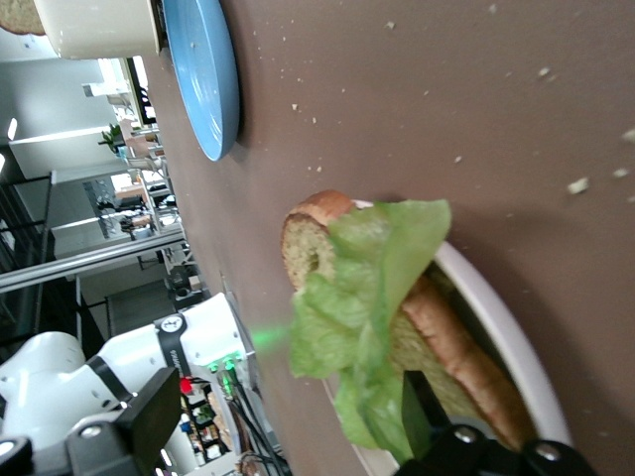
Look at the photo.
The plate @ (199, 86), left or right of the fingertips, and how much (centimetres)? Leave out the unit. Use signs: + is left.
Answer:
12.8
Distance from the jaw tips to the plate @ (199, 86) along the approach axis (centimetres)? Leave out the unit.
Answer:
31.4
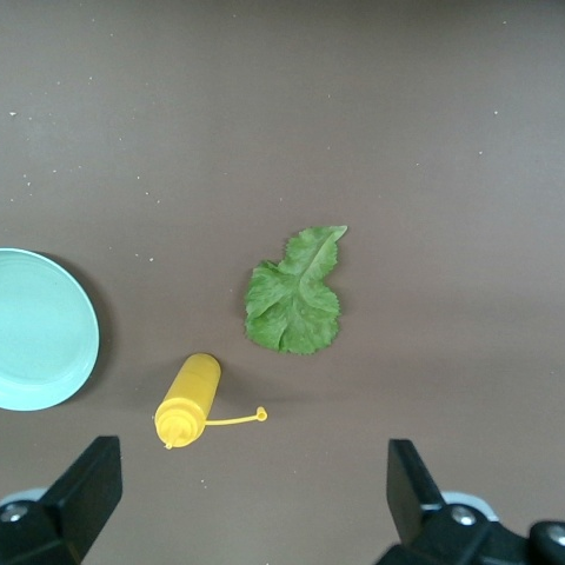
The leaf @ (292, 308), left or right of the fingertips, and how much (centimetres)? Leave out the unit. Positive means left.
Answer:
-1.8
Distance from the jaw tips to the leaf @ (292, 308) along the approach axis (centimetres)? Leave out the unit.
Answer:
38.0
